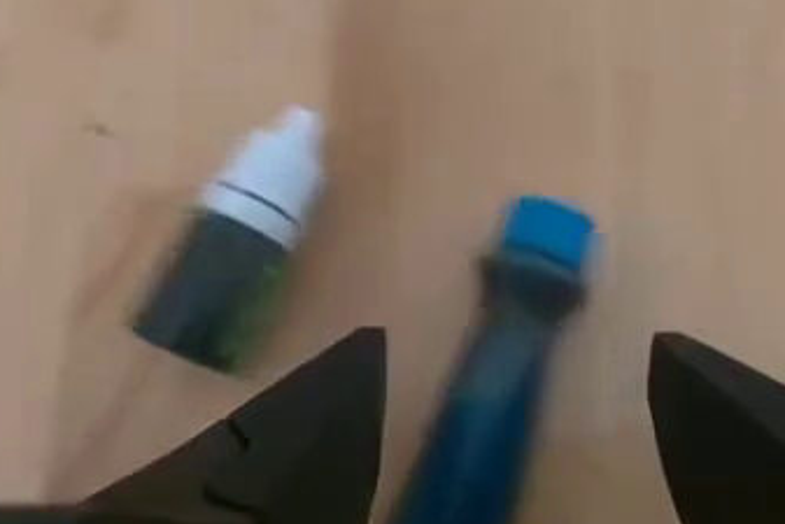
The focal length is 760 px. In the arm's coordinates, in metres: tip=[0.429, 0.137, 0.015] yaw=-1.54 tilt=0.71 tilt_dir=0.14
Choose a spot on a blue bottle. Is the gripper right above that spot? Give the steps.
Blue bottle: at (492, 415)
Where the gripper would land: (534, 366)
Error right in the image ≈ -0.006 m
Error up in the image ≈ -0.007 m
Image right, in the arm's axes = (cos(yaw), sin(yaw)) = (cos(-1.54), sin(-1.54)) = (0.031, -1.000)
Image up, in the arm's axes = (-sin(yaw), cos(yaw)) = (1.000, 0.031)
Move = error right * image right + error up * image up = -0.006 * (0.031, -1.000) + (-0.007) * (1.000, 0.031) = (-0.007, 0.006) m
Target = tip + move = (0.429, 0.137) + (-0.007, 0.006) = (0.422, 0.143) m
Distance to move = sqrt((-0.007)^2 + 0.006^2) = 0.009 m
Lined up (within 0.02 m)? 0.009 < 0.02, so yes
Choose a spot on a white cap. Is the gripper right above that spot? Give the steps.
White cap: at (273, 168)
Where the gripper would land: (534, 366)
Error right in the image ≈ -0.044 m
Error up in the image ≈ 0.034 m
Image right, in the arm's axes = (cos(yaw), sin(yaw)) = (cos(-1.54), sin(-1.54)) = (0.031, -1.000)
Image up, in the arm's axes = (-sin(yaw), cos(yaw)) = (1.000, 0.031)
Move = error right * image right + error up * image up = -0.044 * (0.031, -1.000) + 0.034 * (1.000, 0.031) = (0.033, 0.045) m
Target = tip + move = (0.429, 0.137) + (0.033, 0.045) = (0.462, 0.182) m
Distance to move = sqrt(0.033^2 + 0.045^2) = 0.056 m
Lined up (within 0.02 m)? 0.056 >= 0.02, so no
